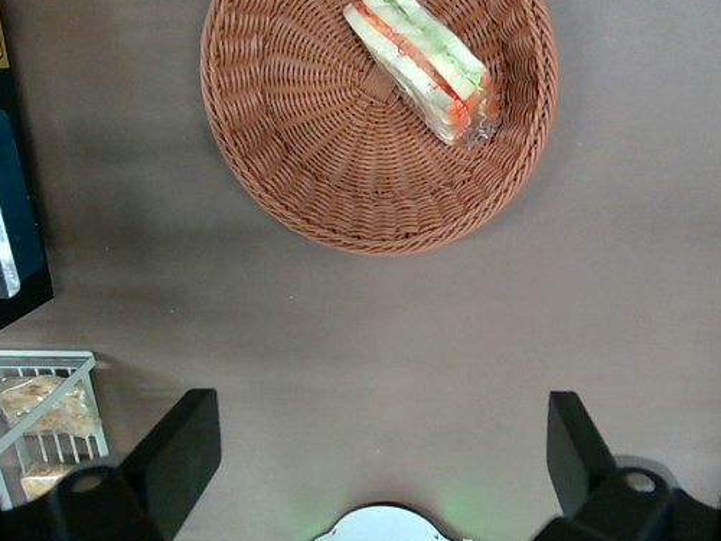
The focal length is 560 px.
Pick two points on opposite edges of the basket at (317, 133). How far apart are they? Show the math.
True size ~ 29.0 cm
Edges: (201, 70), (555, 70)
Size in the image = 555 - 201 = 354 px
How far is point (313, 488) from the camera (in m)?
0.672
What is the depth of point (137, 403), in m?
0.644
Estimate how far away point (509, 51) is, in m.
0.470
